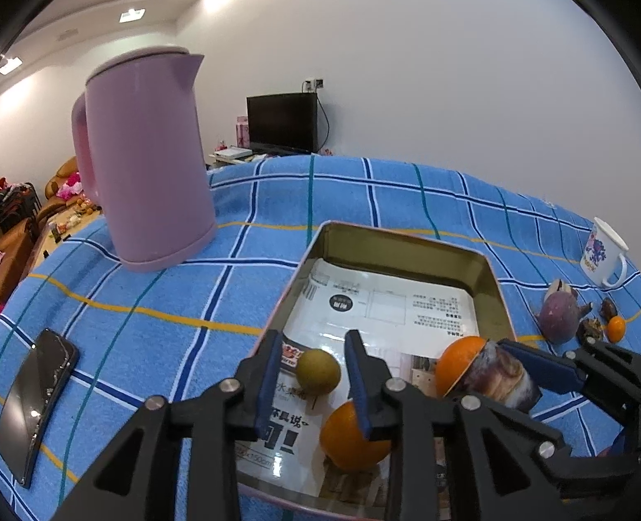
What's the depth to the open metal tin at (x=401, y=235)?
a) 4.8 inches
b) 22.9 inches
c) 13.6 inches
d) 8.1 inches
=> d) 8.1 inches
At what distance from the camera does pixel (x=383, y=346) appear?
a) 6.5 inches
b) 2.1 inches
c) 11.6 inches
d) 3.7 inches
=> a) 6.5 inches
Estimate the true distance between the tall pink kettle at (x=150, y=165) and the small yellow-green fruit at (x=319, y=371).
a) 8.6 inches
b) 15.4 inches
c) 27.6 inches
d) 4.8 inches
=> a) 8.6 inches
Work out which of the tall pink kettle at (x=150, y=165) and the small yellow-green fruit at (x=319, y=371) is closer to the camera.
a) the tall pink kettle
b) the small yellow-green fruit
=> b) the small yellow-green fruit
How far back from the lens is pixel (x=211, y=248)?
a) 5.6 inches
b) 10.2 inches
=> b) 10.2 inches
